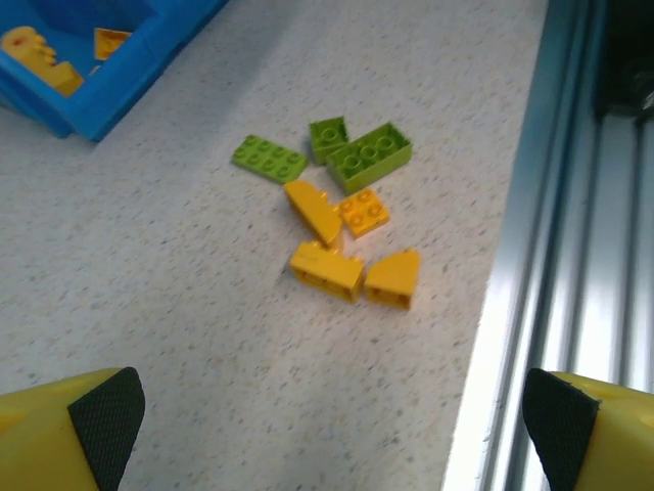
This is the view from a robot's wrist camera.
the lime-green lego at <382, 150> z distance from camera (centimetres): 32.2
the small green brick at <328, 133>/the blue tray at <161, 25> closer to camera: small green brick
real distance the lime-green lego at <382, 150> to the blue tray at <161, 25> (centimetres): 26.5
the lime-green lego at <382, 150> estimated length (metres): 0.067
